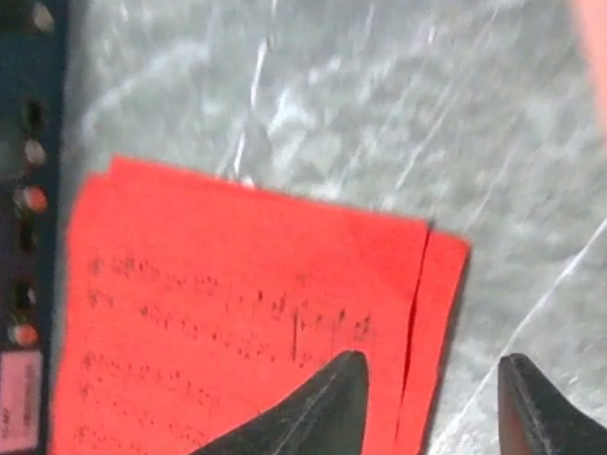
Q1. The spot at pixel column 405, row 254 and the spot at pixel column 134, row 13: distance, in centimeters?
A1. 20.5

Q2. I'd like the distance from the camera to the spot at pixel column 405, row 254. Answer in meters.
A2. 0.255

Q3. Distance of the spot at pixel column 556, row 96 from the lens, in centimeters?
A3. 22.5

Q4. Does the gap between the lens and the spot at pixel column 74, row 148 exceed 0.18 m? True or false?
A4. True.

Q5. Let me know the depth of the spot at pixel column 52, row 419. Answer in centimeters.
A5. 38.7

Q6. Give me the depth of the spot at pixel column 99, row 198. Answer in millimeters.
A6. 376

